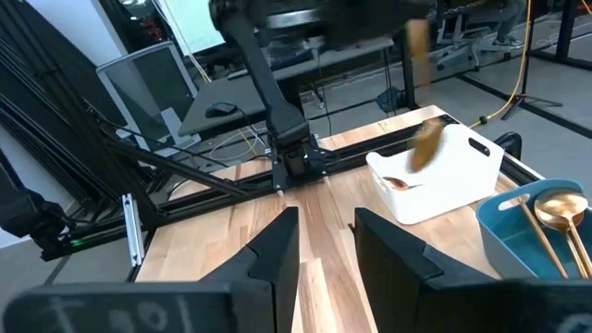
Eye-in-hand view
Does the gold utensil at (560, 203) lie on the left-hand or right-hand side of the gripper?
right

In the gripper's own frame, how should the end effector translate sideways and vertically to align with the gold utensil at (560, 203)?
32.0 centimeters right and 12.4 centimeters down

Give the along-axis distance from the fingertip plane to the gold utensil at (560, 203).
roughly 24.5 centimeters

